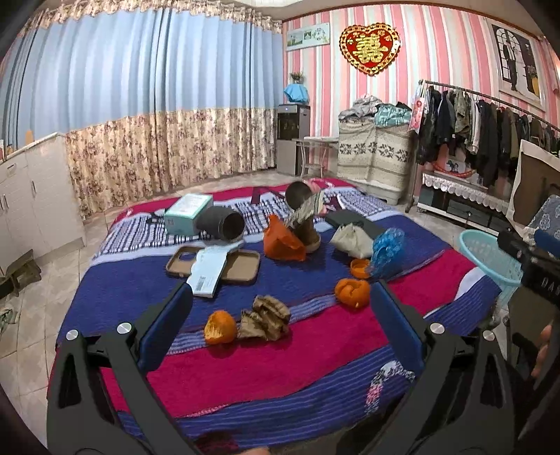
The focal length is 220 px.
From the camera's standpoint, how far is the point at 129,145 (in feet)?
5.76

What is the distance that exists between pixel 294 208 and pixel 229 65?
2.70 meters

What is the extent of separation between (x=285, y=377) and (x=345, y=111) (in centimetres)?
235.8

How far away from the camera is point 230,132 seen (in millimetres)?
2624

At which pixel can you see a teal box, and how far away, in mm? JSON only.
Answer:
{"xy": [189, 214], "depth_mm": 403}

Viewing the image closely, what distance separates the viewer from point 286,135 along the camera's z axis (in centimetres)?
292.5

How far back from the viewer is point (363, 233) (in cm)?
38.2

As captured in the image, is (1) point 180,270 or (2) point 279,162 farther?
(2) point 279,162

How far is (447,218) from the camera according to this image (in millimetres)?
1740

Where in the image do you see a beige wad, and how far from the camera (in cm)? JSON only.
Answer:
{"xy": [352, 240], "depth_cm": 35.9}

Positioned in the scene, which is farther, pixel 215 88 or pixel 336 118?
pixel 336 118

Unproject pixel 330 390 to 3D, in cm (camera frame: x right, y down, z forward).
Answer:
(4.8, 16.0, 15.6)

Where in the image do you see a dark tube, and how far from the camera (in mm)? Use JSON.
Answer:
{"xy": [226, 228], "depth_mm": 378}

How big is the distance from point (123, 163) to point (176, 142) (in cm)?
66.4

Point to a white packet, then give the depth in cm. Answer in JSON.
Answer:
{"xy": [214, 268], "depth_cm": 30.3}

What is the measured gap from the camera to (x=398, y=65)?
68.81 inches

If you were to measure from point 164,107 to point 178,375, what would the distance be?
2.50 meters

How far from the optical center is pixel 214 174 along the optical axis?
106.25 inches

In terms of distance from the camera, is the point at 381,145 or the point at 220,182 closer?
the point at 381,145

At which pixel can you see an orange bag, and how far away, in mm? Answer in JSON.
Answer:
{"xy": [282, 243], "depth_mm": 336}

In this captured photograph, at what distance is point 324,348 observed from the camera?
0.670 feet

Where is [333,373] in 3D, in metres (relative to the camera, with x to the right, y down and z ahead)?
(0.054, 0.152, 0.174)

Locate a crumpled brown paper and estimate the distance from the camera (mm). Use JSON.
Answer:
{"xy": [264, 317], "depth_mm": 216}
